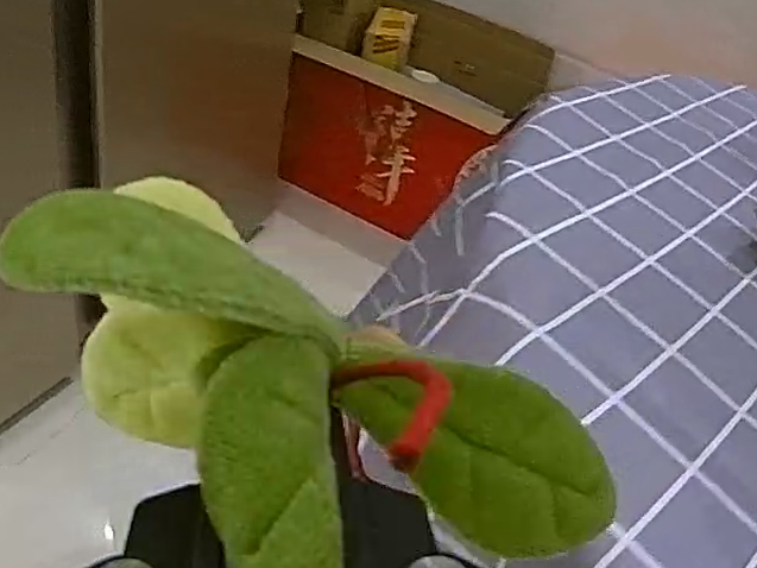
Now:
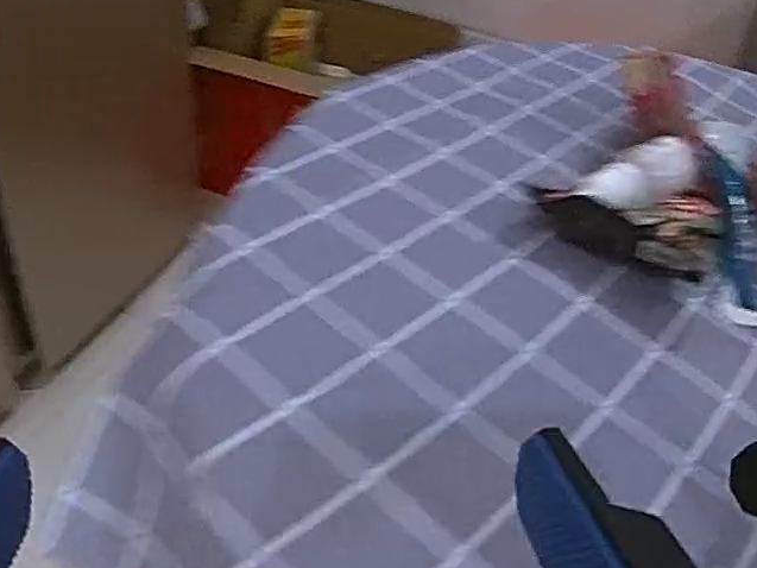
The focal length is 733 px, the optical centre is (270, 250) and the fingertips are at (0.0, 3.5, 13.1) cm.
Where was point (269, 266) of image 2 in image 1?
[561, 261]
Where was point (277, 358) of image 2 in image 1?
[587, 349]
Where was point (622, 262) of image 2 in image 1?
out of view
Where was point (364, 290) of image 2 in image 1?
[642, 294]
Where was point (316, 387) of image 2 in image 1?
[632, 380]
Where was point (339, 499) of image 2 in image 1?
[680, 481]
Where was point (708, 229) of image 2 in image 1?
out of view
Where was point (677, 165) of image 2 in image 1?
out of view
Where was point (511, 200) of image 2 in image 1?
[733, 225]
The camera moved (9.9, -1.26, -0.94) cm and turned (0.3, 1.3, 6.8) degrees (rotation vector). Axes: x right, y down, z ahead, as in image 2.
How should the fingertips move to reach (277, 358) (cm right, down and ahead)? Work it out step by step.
In image 1: (587, 349)
Lens distortion: too large to triangulate
Estimated depth ≈ 22.9 cm
Right of the camera = (x − centre x) × depth / focal length = (277 − 270) × 22.9 / 733 = 0.2 cm
Down from the camera = (y − centre y) × depth / focal length = (358 − 250) × 22.9 / 733 = 3.4 cm
Offset = (right, down, depth) − fingertips = (0.2, 3.4, 22.9) − (0.0, 3.5, 13.1) = (0.2, -0.1, 9.8) cm
Between the fingers? no
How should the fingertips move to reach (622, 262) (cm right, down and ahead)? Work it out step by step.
In image 1: out of view, so can't triangulate
Estimated depth ≈ 27.0 cm
Right of the camera ≈ 14.1 cm
Down from the camera ≈ 0.5 cm
Offset = (right, down, depth) − fingertips = (14.1, 0.5, 27.0) − (0.0, 3.5, 13.1) = (14.1, -3.0, 13.9) cm
Between the fingers? no
